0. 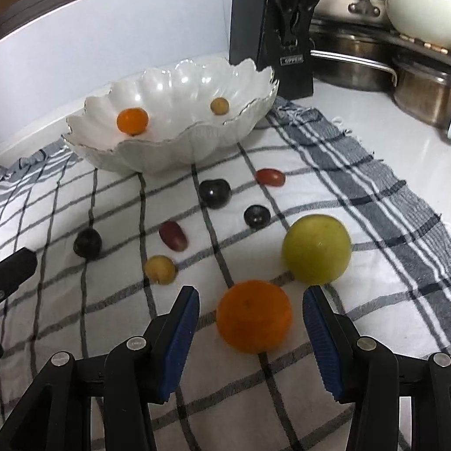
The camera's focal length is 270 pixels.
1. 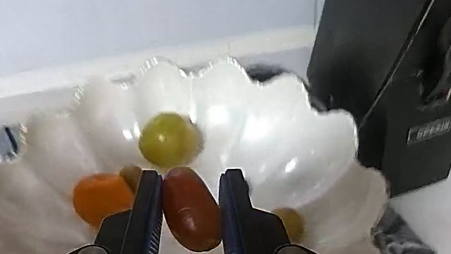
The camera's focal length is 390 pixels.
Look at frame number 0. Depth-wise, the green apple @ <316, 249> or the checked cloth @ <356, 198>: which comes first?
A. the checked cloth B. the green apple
B. the green apple
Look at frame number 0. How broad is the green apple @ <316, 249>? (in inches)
2 inches
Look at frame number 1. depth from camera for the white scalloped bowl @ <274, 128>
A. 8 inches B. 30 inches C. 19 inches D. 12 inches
D. 12 inches
